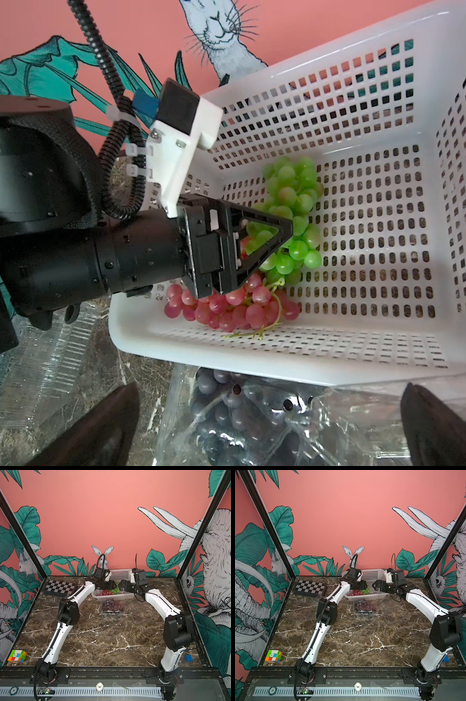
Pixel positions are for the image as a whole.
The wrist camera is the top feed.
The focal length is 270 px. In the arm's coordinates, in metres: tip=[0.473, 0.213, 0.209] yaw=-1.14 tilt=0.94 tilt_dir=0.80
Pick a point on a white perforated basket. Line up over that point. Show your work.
White perforated basket: pixel (343, 355)
Where the gripper would land: (331, 383)
Offset right in the image ≈ 0.006 m
Offset up in the image ≈ 0.015 m
Image right, in the arm's axes = (cos(yaw), sin(yaw)) = (cos(-1.14), sin(-1.14)) = (0.418, -0.909)
Image up, in the arm's axes = (-sin(yaw), cos(yaw)) = (0.909, 0.418)
Move = offset right × image right + offset up × image up = 0.006 × (0.418, -0.909) + 0.015 × (0.909, 0.418) = (0.016, 0.001) m
New position = tip + move = (0.473, 0.213) + (0.016, 0.001) = (0.489, 0.214) m
Length of the move = √(0.016² + 0.001²) = 0.016 m
Lined up before moving (within 0.02 m)? 0.016 < 0.02, so yes
